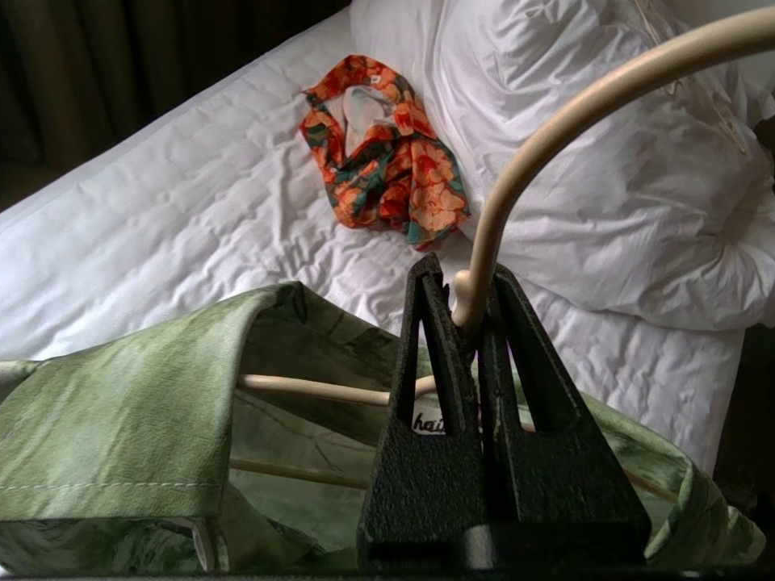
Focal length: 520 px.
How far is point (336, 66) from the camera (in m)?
1.056
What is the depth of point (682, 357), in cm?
96.9
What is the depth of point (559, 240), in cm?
89.7
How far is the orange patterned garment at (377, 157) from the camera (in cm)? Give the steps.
True span ≈ 22.2 cm
Opposite edges: (326, 188), (430, 127)
Span in the image = sqrt((430 - 326)^2 + (188 - 127)^2) = 121 px
Distance from the camera = focal length * true span / span in the image = 520 * 22.2 / 121 = 95.4 cm
